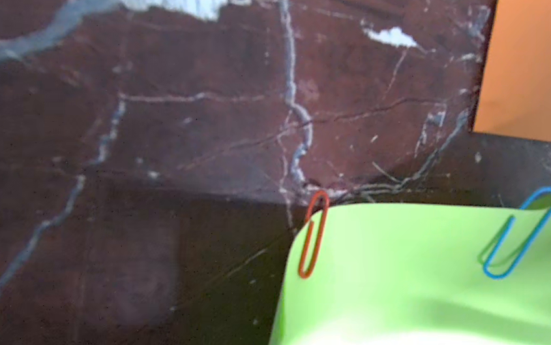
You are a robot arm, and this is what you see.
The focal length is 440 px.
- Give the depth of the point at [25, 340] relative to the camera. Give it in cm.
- It's 9.2 cm away.
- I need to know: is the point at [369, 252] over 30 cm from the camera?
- Nope
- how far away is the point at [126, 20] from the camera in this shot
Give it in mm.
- Maybe 90 mm.
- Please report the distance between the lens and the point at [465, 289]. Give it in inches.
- It's roughly 5.1 in from the lens.
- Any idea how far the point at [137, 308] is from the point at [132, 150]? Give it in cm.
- Looks like 3.3 cm.
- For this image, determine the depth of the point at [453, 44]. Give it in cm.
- 12.2 cm, roughly.
